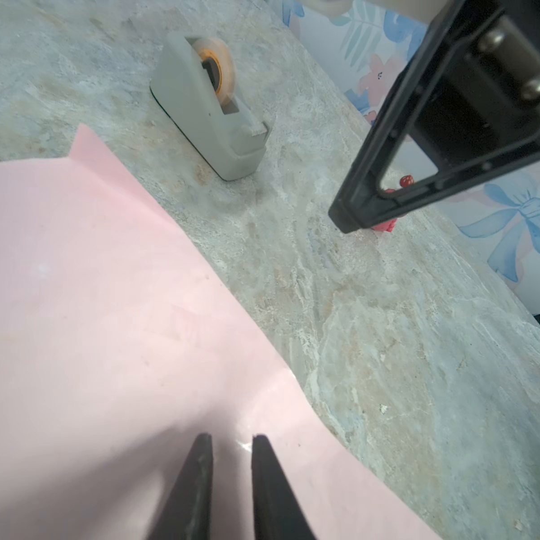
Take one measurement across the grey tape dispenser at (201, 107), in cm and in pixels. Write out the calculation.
Actual size ≈ 6.2 cm
Opposite edges: (174, 122), (237, 89)
Apparent size = √((237 − 174)² + (122 − 89)²) = 71 px
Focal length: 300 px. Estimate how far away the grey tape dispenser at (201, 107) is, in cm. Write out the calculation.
Depth = focal length × actual size ÷ apparent size = 300 × 6.2 ÷ 71 = 26.2 cm
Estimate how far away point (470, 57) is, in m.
0.11
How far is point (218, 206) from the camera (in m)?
0.26
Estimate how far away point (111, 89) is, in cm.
26.1
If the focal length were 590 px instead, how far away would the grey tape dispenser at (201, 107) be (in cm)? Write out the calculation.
Depth = focal length × actual size ÷ apparent size = 590 × 6.2 ÷ 71 = 51.5 cm
